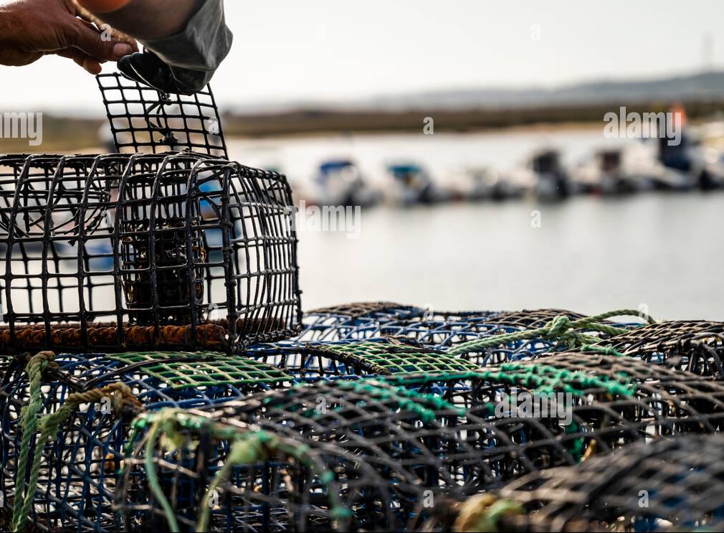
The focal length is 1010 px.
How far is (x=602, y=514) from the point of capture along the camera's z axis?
1982mm

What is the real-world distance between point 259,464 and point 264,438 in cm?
118

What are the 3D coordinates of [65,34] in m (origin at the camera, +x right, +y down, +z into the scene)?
(-0.72, -0.56, 2.42)

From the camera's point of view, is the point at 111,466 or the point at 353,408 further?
the point at 111,466

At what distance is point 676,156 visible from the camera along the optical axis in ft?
123

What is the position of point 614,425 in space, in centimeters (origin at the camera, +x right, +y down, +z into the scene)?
(50, 31, 203)

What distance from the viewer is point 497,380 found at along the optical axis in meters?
2.10

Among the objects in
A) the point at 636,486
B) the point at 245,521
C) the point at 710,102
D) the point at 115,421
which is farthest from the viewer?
the point at 710,102

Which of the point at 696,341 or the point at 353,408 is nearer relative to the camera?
the point at 353,408

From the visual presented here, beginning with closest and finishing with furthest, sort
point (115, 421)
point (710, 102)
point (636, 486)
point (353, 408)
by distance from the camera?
point (636, 486) < point (353, 408) < point (115, 421) < point (710, 102)

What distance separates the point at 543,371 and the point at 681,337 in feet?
1.68

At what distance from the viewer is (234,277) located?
8.14 ft

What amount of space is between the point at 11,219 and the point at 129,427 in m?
0.67

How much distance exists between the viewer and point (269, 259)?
2830mm

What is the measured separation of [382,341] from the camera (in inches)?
112

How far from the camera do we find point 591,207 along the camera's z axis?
34751mm

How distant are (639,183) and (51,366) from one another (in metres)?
37.2

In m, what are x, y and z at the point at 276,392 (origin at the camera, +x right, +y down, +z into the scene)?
(-0.15, 0.22, 1.76)

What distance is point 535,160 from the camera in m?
40.0

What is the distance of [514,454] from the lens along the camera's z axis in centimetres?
208

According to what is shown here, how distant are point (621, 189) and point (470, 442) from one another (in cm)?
3678

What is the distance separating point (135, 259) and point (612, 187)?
121 feet
